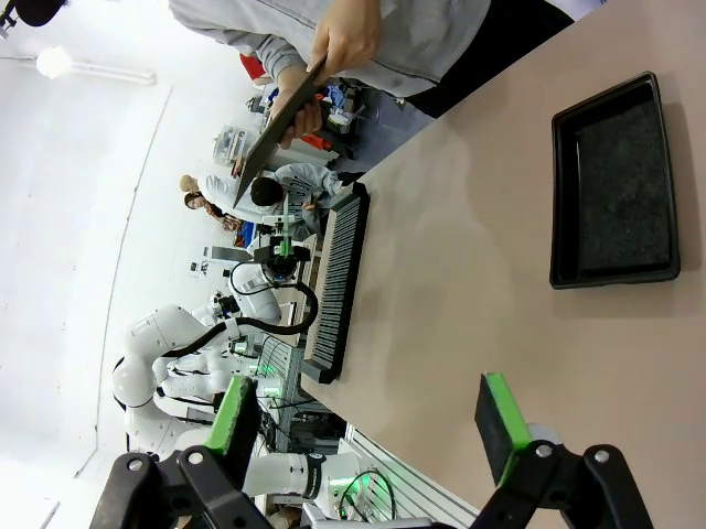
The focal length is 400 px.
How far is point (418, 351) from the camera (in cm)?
59.9
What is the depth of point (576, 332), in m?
0.334
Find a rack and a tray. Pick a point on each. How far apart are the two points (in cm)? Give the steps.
Rack: pixel (337, 281), depth ≈ 97.3 cm
Tray: pixel (612, 182), depth ≈ 30.9 cm
Difference across the image ≈ 30.4 cm
Depth difference = 97.3 - 30.9 = 66.4 cm
Distance = √(difference across the image² + depth difference²) = √(30.4² + 66.4²) = 73.0 cm
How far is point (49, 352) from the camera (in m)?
4.122
